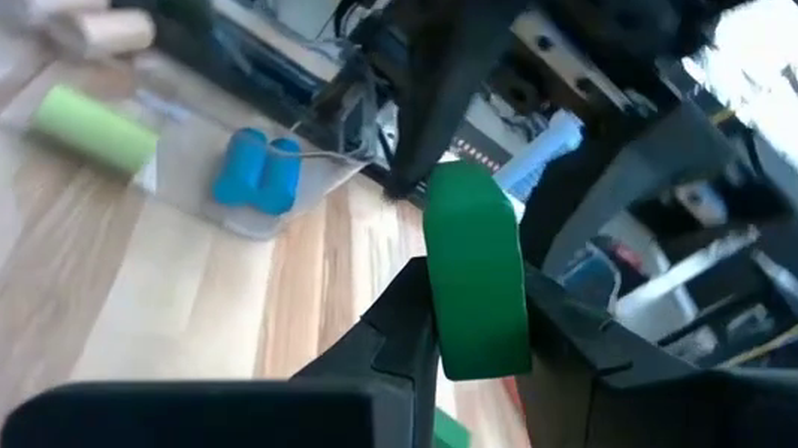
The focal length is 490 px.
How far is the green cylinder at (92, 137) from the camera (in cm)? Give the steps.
Real size ≈ 3.1 cm
Endpoints: (84, 154), (107, 107)
Apparent size = √((107 − 84)² + (154 − 107)²) = 52 px
Distance = focal length × real size / apparent size = 490 × 3.1 / 52 = 29.2 cm
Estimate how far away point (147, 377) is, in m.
0.24
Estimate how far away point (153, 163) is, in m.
0.33
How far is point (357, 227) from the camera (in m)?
0.45
